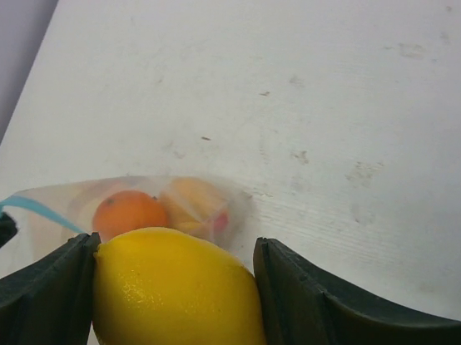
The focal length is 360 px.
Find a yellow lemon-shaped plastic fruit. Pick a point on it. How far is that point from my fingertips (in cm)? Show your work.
Where the fingertips would meet: pixel (177, 243), depth ≈ 14.9 cm
Yellow lemon-shaped plastic fruit: pixel (178, 324), depth ≈ 11.2 cm
Forward = object depth - fingertip depth = 11.2 - 14.9 = -3.7 cm
Right of the fingertips ≈ 0.1 cm
Down from the fingertips ≈ 2.1 cm
Total distance = sqrt(forward^2 + right^2 + down^2) = sqrt((-3.7)^2 + 0.1^2 + 2.1^2) = 4.3 cm
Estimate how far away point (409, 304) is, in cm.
33.8
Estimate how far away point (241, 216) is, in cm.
42.8
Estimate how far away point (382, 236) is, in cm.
36.0
